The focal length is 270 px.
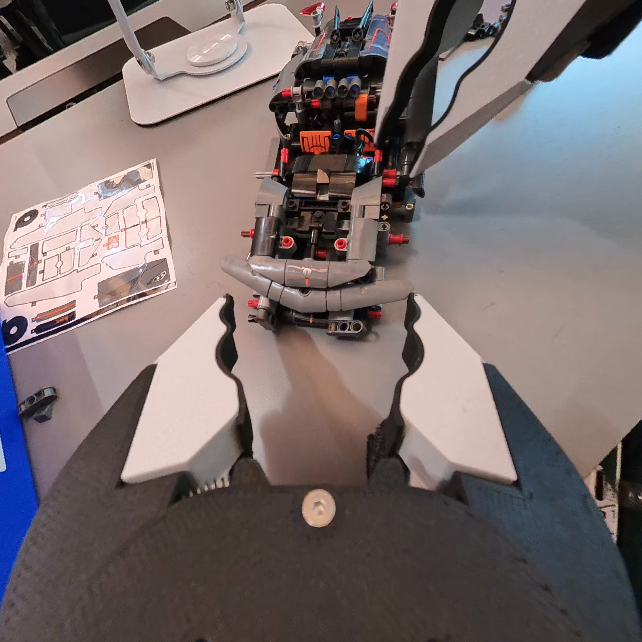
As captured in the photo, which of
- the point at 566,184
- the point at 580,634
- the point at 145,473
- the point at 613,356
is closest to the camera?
the point at 580,634

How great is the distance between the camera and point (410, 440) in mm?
67

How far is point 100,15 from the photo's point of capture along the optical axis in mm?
808

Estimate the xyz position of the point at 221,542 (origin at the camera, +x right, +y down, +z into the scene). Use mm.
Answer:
(-17, 37, 45)

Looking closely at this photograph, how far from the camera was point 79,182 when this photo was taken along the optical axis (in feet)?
0.892

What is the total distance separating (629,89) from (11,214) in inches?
22.15

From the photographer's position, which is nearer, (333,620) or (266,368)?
(333,620)

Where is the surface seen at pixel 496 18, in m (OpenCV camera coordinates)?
(0.184, -0.317, 0.282)

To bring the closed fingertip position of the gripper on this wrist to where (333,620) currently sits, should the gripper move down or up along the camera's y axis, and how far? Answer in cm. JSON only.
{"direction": "down", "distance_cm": 5.7}

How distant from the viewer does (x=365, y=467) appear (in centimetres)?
14.1

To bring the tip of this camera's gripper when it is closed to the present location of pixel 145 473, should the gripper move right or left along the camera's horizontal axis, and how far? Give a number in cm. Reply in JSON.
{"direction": "left", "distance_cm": 3.8}

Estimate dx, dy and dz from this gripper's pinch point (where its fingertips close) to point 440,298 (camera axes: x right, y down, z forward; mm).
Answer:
(76, 1, 20)

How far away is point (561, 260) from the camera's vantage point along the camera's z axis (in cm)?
17.0

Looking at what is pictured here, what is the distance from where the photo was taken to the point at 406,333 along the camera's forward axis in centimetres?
16.6

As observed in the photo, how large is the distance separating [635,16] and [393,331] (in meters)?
0.153

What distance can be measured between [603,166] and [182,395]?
298mm

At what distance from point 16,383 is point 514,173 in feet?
1.279

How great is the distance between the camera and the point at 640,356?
0.470 feet

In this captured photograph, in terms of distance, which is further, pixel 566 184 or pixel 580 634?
pixel 566 184

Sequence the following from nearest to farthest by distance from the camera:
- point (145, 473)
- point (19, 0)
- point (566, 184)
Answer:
point (145, 473) → point (566, 184) → point (19, 0)

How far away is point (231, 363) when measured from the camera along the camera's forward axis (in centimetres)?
10.5

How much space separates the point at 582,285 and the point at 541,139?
13.0 cm

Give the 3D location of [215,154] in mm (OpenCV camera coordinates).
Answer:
(-101, -159, 258)

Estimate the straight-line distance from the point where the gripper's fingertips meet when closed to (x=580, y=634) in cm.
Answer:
13.3

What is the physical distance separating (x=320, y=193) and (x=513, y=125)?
18.4 cm

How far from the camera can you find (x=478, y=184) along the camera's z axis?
20.2 cm

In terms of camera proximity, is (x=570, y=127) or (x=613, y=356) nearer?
(x=613, y=356)
